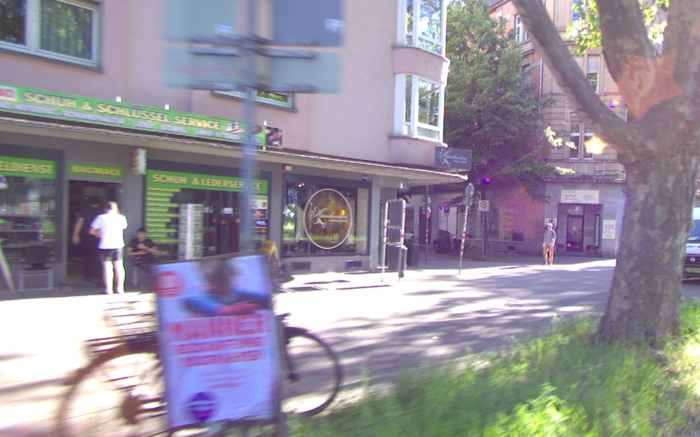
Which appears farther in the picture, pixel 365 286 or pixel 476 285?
pixel 476 285

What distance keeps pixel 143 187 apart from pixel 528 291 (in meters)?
9.35

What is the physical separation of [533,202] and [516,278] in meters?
14.6

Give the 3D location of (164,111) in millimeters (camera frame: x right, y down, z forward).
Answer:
(-3998, -2236, 11058)

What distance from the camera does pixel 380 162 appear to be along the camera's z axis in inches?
546

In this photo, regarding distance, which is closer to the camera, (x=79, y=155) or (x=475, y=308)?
(x=475, y=308)

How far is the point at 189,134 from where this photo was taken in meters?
11.9

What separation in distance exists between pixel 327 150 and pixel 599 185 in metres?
18.6

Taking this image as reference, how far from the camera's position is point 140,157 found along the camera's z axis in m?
11.3

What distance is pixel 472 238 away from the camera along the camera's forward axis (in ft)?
108

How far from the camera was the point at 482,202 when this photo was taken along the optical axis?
2634 cm

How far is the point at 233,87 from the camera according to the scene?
9.26ft

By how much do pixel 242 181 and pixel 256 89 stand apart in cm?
1035

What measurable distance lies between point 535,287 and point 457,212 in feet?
74.4

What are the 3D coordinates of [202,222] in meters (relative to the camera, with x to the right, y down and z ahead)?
(-3.42, 0.10, 11.78)

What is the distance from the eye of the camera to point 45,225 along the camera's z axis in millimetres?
10478

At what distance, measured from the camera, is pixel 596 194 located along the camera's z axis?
2592 cm

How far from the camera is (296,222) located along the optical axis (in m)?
19.3

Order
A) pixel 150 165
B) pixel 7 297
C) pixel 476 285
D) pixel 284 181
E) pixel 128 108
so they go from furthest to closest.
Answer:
pixel 284 181 > pixel 476 285 > pixel 150 165 > pixel 128 108 > pixel 7 297

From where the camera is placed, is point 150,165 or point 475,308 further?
point 150,165

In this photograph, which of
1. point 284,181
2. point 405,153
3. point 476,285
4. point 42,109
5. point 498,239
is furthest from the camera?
point 498,239

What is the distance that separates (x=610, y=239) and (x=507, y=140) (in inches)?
307

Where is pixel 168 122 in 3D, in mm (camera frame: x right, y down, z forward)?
(-3938, -2021, 11098)
